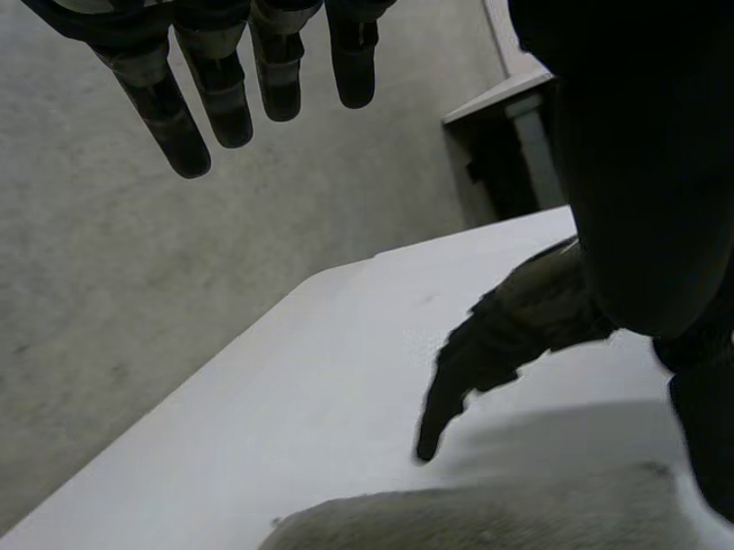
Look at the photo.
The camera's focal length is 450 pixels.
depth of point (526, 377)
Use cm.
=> about 35.9 cm
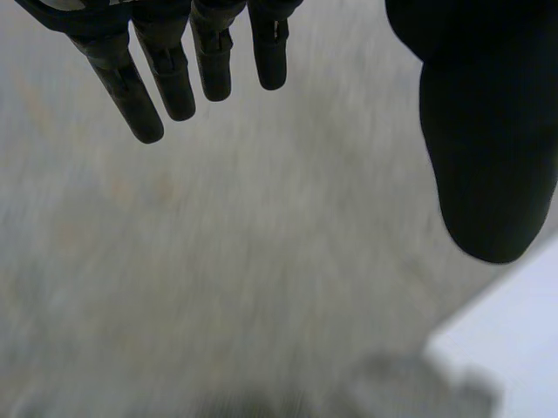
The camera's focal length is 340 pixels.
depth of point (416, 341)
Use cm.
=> about 53.3 cm
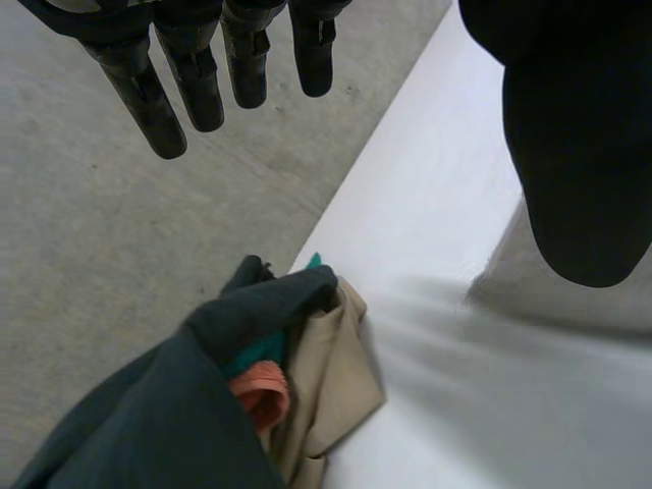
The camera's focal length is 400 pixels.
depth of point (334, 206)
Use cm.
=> about 65.1 cm
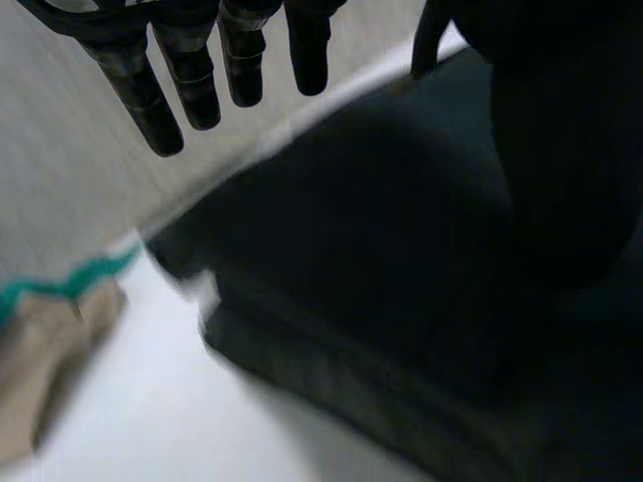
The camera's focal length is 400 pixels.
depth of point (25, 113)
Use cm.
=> about 50.3 cm
